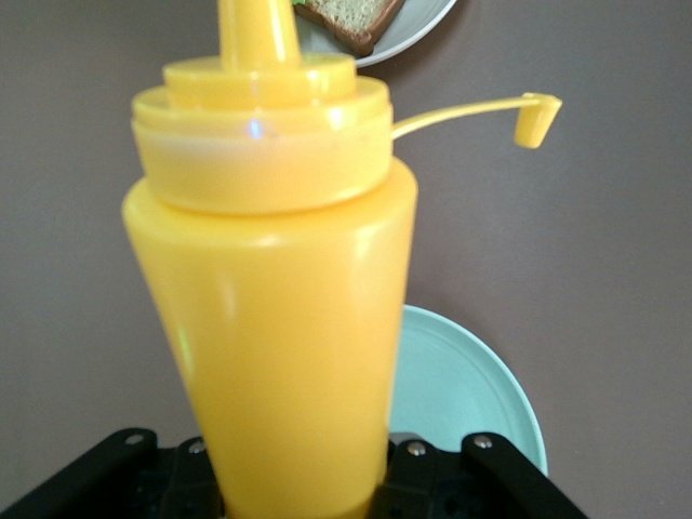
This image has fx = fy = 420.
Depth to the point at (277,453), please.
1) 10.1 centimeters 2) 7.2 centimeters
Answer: 2) 7.2 centimeters
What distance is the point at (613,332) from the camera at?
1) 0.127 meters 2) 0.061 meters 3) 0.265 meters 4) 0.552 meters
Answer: 3) 0.265 meters
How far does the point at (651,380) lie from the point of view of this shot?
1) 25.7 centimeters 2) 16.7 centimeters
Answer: 1) 25.7 centimeters
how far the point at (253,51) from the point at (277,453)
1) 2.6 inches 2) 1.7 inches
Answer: 1) 2.6 inches
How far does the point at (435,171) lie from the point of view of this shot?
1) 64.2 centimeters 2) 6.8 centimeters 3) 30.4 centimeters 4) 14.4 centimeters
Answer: 3) 30.4 centimeters
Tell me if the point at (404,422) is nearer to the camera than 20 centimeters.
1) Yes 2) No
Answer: 2) No
